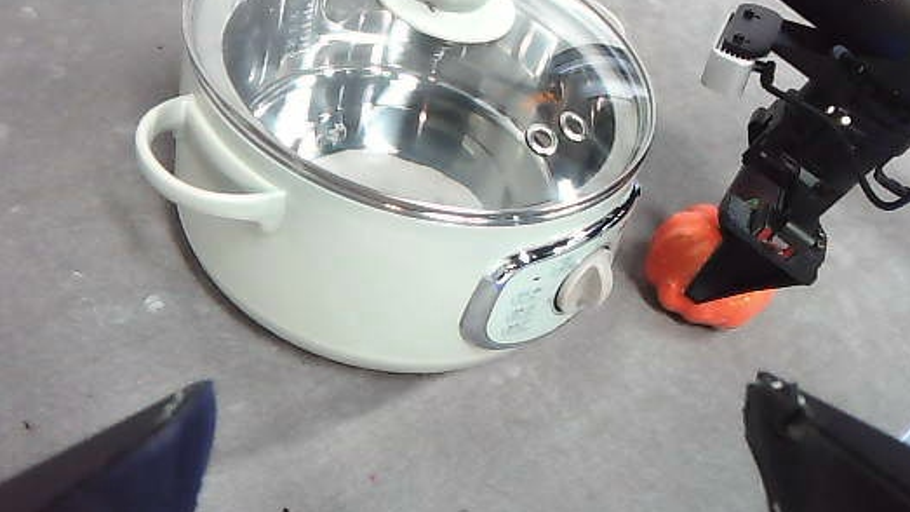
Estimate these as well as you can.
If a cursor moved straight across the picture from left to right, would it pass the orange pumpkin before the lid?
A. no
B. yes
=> A
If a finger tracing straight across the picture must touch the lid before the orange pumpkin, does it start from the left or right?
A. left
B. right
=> A
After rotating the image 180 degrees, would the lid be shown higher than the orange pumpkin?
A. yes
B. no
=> B
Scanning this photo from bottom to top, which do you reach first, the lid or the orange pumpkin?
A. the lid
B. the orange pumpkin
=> B
